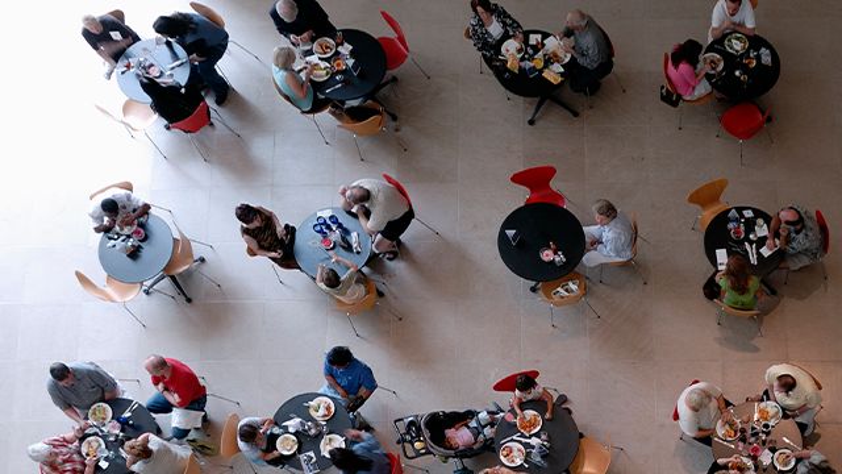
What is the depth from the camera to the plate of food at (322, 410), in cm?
793.0
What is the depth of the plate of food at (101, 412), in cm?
808.6
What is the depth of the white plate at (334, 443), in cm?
778.5
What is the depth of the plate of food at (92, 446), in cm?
792.6
